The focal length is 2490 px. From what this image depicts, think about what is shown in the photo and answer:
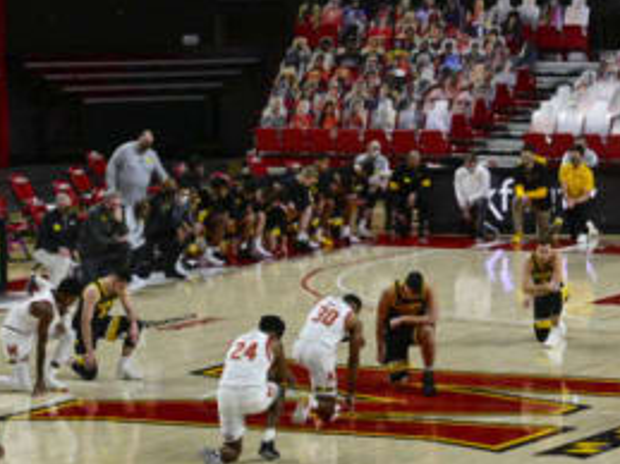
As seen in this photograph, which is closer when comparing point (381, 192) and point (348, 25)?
point (381, 192)

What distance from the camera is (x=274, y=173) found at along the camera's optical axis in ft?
117

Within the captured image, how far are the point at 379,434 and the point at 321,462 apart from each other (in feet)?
4.24

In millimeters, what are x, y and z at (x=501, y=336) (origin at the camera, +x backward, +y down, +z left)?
(-26736, 1121, -2057)

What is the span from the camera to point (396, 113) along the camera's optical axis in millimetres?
42460

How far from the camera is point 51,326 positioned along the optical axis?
24.1 metres

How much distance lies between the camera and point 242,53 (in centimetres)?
4816

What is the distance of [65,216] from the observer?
30386mm

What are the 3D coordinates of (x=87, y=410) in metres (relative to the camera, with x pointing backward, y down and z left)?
(-22.87, 1.62, 2.02)

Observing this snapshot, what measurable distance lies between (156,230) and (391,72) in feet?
41.0

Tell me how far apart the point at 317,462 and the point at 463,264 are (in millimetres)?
12874

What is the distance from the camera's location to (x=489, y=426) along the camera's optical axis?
21609mm

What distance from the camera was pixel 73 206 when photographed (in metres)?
30.9

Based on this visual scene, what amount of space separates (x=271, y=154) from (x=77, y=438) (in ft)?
71.3

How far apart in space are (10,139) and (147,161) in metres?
13.3

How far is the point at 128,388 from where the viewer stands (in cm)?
2396

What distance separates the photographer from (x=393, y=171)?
36849 mm

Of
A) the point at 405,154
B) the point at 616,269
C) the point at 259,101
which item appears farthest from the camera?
the point at 259,101

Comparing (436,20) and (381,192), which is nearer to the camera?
(381,192)

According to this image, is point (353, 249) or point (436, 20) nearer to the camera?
point (353, 249)

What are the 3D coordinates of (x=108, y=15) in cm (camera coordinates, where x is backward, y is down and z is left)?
(-4660, -401, 371)

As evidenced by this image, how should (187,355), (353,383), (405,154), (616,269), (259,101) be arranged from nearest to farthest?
1. (353,383)
2. (187,355)
3. (616,269)
4. (405,154)
5. (259,101)

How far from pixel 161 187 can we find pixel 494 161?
6.94 metres
